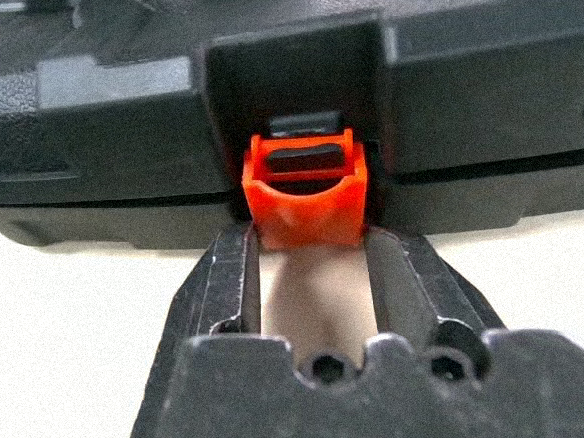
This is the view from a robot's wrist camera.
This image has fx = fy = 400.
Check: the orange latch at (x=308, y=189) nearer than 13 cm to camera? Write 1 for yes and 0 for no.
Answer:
1
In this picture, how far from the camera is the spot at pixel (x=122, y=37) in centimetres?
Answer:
9.0
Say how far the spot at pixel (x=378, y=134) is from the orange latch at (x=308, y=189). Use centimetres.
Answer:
2.0
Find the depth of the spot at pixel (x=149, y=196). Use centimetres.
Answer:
9.7
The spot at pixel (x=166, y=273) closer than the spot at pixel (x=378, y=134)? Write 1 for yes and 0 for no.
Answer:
0
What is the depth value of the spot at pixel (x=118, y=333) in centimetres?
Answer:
11.1
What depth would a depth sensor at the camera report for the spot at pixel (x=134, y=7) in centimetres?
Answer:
10.6
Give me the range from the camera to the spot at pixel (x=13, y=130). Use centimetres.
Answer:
8.9
